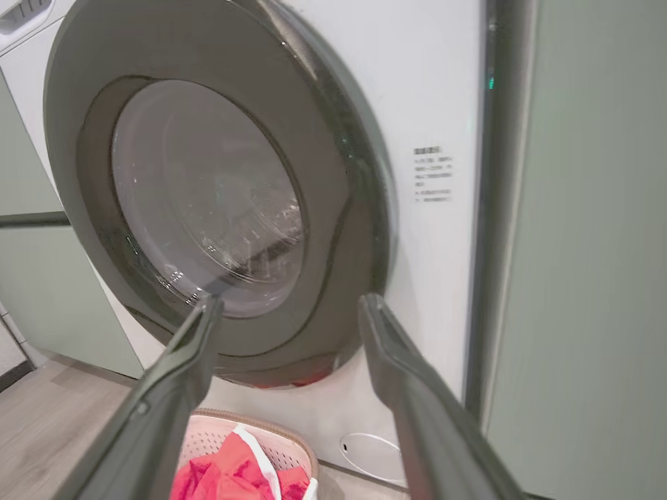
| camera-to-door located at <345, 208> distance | 32cm |
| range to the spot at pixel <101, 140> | 42cm |
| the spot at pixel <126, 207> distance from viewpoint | 48cm |
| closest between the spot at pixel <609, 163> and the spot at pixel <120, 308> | The spot at pixel <609, 163> |
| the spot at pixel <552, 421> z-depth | 39cm |
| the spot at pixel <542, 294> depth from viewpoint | 34cm |
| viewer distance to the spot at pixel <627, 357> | 34cm |
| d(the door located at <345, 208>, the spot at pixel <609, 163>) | 20cm |
